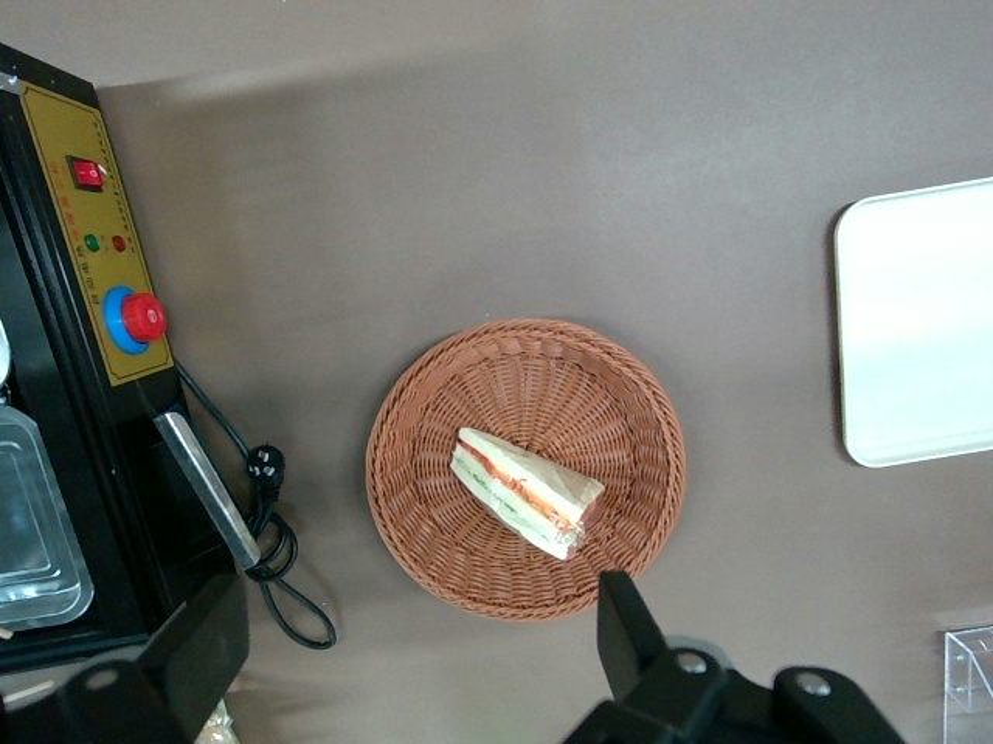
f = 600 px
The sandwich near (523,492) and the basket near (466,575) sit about 139 millimeters from each other.
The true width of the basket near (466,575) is 292 millimeters.
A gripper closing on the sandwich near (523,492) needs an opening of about 68 millimeters.
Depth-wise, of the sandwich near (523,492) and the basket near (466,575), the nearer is the sandwich.
